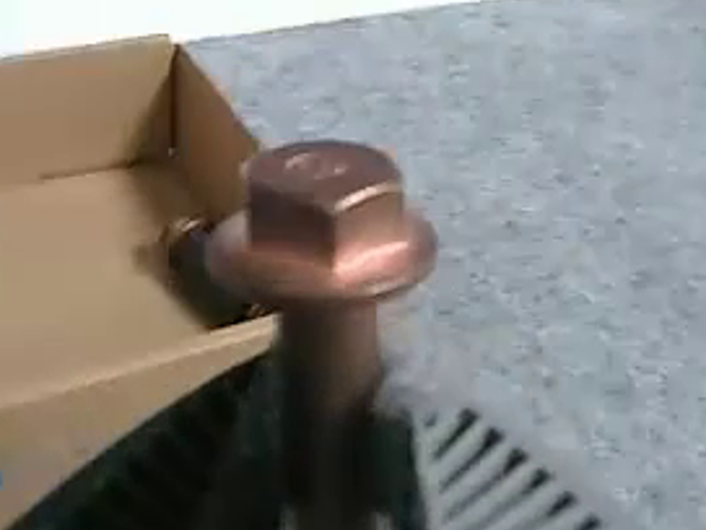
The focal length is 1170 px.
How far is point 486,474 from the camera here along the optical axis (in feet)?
0.33

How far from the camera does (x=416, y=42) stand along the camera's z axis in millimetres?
531

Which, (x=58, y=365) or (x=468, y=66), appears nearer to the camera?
(x=58, y=365)

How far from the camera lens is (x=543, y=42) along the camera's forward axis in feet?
1.78

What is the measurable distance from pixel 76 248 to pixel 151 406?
0.387 feet

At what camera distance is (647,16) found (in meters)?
0.58

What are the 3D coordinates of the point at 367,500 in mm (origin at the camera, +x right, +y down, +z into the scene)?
(1, 23, 118)

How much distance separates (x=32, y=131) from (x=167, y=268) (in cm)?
6.7

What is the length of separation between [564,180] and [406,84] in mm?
88

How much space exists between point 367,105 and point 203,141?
107 millimetres

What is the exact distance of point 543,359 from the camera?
37.2cm

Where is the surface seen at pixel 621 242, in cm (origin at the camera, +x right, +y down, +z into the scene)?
(9.8, -0.8, 42.6)

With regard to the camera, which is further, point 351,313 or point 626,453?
point 626,453

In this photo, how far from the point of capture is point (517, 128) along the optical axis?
48.1cm

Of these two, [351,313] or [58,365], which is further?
[58,365]

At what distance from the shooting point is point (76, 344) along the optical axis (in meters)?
0.36

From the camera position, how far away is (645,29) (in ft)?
1.86

